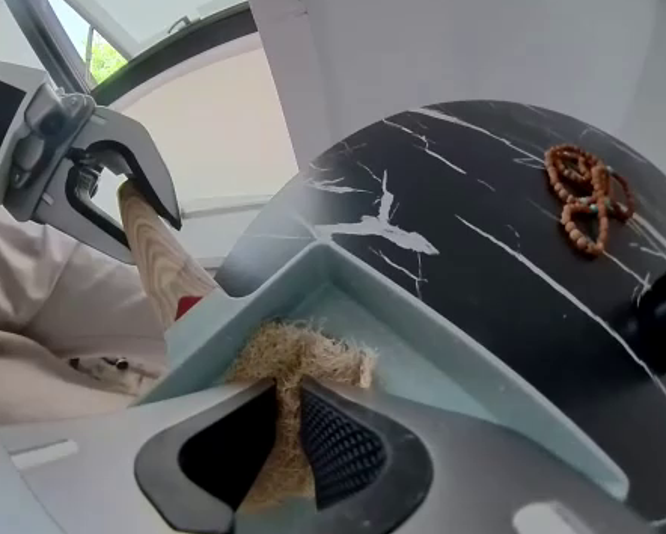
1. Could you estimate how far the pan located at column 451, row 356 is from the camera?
97 millimetres
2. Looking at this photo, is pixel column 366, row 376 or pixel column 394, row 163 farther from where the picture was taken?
Pixel column 394, row 163
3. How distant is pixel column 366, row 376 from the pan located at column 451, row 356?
45 millimetres
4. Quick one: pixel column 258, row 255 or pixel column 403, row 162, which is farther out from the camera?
Pixel column 403, row 162
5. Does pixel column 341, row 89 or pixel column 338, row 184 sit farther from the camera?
Pixel column 341, row 89
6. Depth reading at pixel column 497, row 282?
135 millimetres
